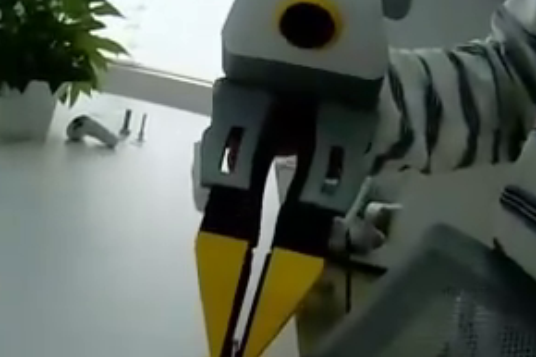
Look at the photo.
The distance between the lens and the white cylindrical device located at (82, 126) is 83.0 centimetres.
